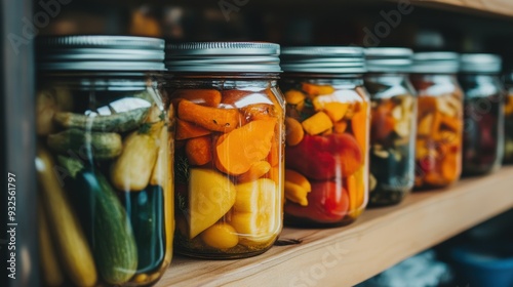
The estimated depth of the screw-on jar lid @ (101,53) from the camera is 0.645 m.
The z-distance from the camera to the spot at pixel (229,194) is 0.735 m.
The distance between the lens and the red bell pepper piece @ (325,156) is 0.830 m.
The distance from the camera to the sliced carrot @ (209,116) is 0.726 m.
